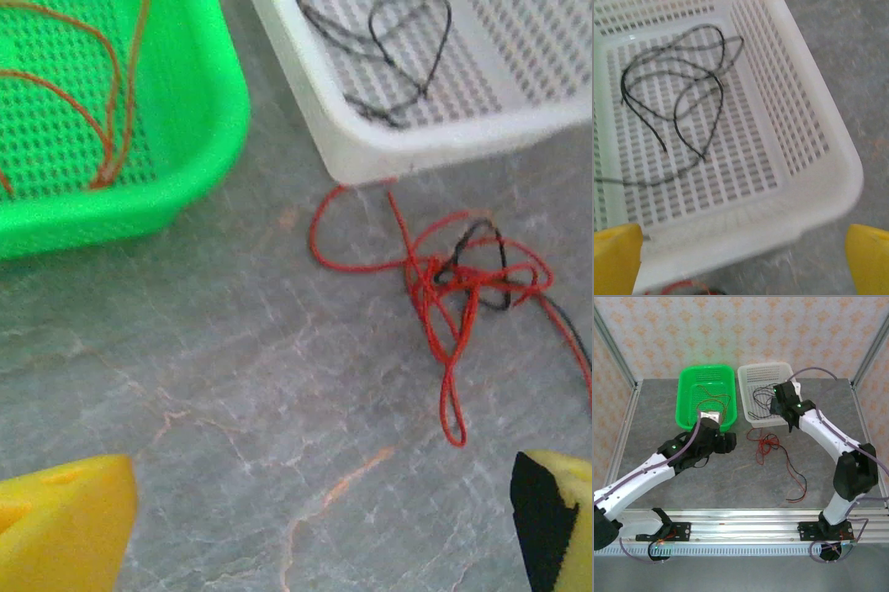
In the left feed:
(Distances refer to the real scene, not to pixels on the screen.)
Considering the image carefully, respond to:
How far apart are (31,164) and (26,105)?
0.04 m

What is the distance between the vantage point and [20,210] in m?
0.20

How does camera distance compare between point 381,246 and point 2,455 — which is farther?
point 381,246

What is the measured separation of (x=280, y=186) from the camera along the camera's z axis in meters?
0.35

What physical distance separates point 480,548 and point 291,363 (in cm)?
16.1

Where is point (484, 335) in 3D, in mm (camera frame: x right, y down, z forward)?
(134, 28, 340)

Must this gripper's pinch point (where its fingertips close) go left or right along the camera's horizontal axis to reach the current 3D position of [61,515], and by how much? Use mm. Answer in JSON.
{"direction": "left", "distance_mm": 40}

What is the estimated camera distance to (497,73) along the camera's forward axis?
0.42 meters

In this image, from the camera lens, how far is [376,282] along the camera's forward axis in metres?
0.34

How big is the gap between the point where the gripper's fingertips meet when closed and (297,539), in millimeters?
206

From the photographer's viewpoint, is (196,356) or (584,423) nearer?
(196,356)

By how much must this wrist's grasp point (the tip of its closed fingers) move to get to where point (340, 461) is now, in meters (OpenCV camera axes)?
(0.022, 0.065, 0.198)

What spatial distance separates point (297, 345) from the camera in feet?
1.02

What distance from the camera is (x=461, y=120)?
1.304 ft

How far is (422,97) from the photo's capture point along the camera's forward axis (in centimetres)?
39.7

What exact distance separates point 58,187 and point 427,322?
0.26 m

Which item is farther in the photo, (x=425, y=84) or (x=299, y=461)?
(x=425, y=84)

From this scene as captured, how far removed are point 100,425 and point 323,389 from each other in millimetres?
131

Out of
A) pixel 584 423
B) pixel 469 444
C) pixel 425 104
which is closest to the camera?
pixel 469 444

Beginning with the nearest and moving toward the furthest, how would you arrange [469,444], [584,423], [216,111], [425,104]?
1. [216,111]
2. [469,444]
3. [584,423]
4. [425,104]

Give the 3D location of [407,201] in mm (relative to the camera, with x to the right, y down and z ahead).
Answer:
(85, -72, 366)

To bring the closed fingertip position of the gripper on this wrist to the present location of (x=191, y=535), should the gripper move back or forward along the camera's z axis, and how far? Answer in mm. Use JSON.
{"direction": "forward", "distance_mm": 170}

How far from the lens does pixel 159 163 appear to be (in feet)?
1.08

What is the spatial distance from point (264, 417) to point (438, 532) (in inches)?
4.96

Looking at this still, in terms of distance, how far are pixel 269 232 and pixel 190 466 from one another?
0.517 ft

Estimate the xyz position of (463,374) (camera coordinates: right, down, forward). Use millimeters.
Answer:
(114, 53, 326)

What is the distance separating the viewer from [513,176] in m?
0.40
